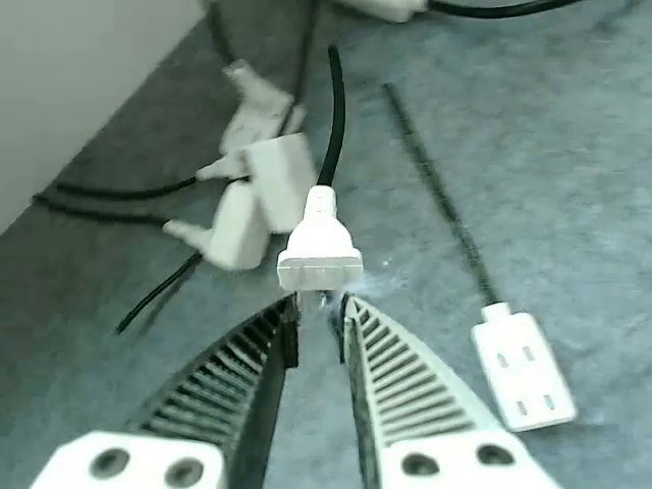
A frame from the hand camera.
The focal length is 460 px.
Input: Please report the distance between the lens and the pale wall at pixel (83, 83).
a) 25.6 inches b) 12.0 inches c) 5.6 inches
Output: b) 12.0 inches
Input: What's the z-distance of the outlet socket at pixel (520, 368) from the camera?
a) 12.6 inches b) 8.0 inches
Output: b) 8.0 inches
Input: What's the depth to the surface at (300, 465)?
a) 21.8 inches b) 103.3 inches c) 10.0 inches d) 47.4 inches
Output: c) 10.0 inches
